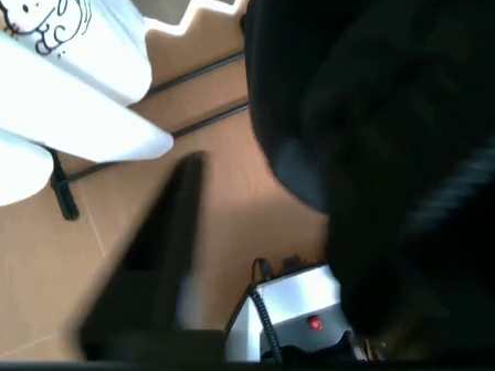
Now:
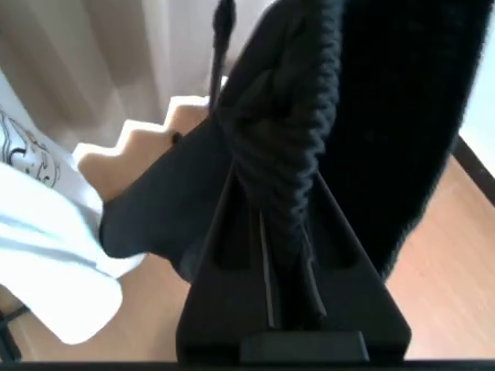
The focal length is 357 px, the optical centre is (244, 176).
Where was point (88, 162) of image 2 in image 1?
[151, 39]
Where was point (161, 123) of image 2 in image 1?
[231, 2]
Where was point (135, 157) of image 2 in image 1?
[199, 40]
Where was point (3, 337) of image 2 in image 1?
[64, 194]
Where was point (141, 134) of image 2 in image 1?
[208, 13]
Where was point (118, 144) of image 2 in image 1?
[182, 22]
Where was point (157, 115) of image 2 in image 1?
out of view
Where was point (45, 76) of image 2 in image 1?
out of view
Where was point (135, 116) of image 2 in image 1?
out of view
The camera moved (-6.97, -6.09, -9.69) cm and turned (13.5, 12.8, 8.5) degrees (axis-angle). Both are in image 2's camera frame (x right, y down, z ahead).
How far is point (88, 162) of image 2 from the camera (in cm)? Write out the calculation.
Same point in image 1: (151, 39)
Lens distortion: small
Without the rotation = (151, 39) rotated by (-13.5, -12.8, -8.5) degrees = (53, 142)
Shift in x = 53 − 88 = -35 px
Pixels from centre = 53 − 244 = -191 px
Depth = (focal length × move right − pixels from centre × move ahead) / shift = (357 × (-6.97) − (-191) × (-9.69)) / (-35) = (-2488.29 − 1850.79) / (-35) = -4339.08 / (-35) = 124.0 cm
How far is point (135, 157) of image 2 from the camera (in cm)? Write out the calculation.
Same point in image 1: (199, 40)
Lens distortion: small
Without the rotation = (199, 40) rotated by (-13.5, -12.8, -8.5) degrees = (105, 139)
Shift in x = 105 − 135 = -30 px
Pixels from centre = 105 − 244 = -139 px
Depth = (focal length × move right − pixels from centre × move ahead) / shift = (357 × (-6.97) − (-139) × (-9.69)) / (-30) = (-2488.29 − 1346.91) / (-30) = -3835.2 / (-30) = 127.8 cm
